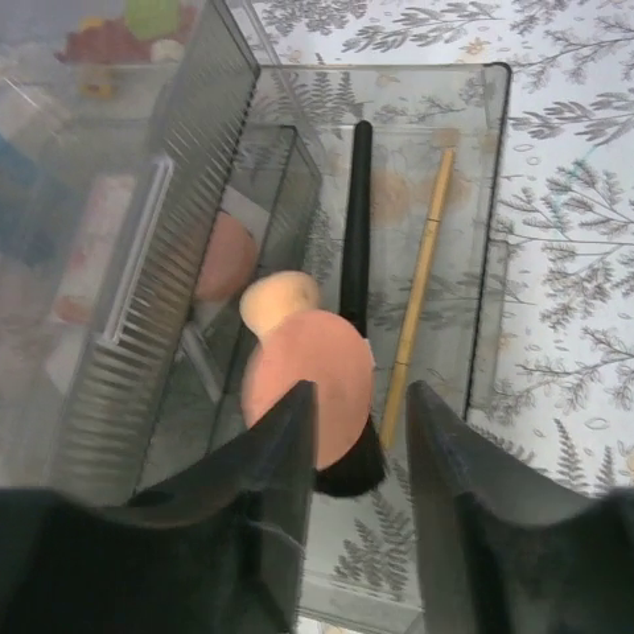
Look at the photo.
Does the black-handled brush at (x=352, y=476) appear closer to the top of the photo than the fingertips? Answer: No.
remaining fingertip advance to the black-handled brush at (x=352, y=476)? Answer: 2.7 cm in the pointing direction.
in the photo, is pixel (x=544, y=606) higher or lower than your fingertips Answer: In the photo, pixel (x=544, y=606) appears lower than the fingertips.
